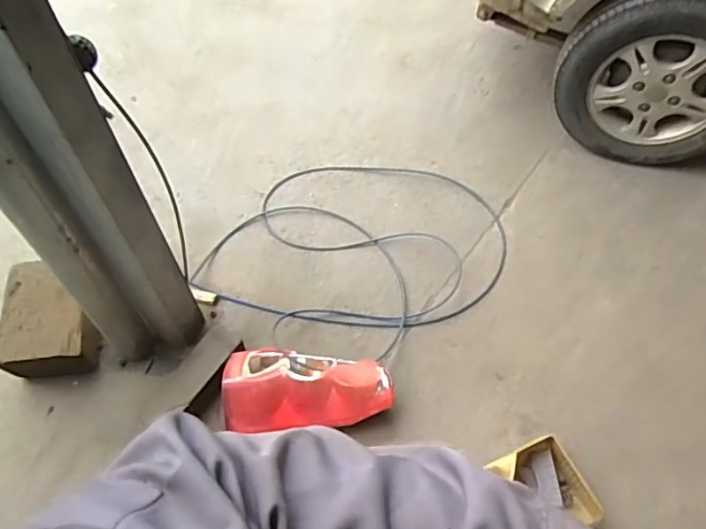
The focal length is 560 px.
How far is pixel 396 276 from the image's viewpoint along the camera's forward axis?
5.422 ft

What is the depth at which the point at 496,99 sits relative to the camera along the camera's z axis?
2142mm

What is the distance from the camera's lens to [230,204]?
1874 mm

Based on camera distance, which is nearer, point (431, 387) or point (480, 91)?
point (431, 387)

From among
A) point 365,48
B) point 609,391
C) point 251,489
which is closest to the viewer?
point 251,489

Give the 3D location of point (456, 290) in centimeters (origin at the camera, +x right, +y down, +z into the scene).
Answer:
(29.9, 7.5, 160.7)

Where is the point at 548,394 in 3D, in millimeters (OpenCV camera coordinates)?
(494, 330, 1414)

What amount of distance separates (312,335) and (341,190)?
0.57 metres

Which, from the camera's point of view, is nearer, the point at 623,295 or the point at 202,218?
the point at 623,295

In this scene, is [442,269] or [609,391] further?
[442,269]

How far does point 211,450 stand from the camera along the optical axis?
0.777 ft

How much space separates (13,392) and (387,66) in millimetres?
1751

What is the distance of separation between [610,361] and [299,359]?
2.632ft

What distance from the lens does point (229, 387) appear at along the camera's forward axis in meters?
1.32

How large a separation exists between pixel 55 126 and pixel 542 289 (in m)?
1.27

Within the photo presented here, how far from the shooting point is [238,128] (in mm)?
2122

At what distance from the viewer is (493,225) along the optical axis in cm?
175.6

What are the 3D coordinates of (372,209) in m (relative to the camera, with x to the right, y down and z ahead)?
(0.062, -0.180, 1.820)

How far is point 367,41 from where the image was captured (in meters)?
2.40

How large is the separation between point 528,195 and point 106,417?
141.8cm

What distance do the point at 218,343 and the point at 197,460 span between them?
126.9 centimetres

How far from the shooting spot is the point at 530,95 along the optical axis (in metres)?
2.13

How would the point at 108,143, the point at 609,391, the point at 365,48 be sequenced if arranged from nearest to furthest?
1. the point at 108,143
2. the point at 609,391
3. the point at 365,48
